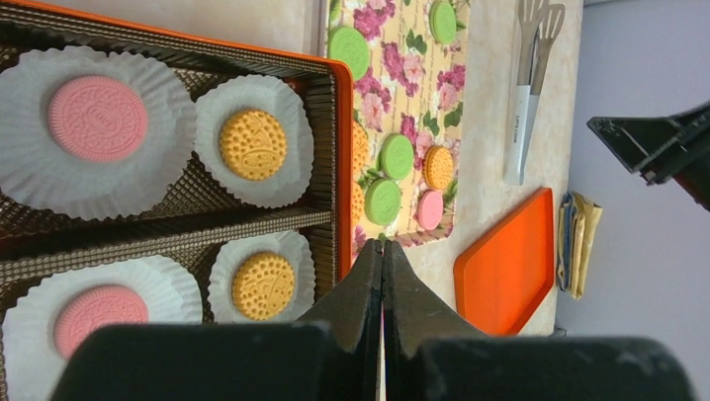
Question: the depth at the spot at pixel <236, 223> (cm)?
Answer: 26.2 cm

Question: the depth at the spot at pixel <163, 54> (cm)?
Answer: 23.2 cm

Question: the depth at the spot at pixel <552, 303> (cm)?
Answer: 85.8 cm

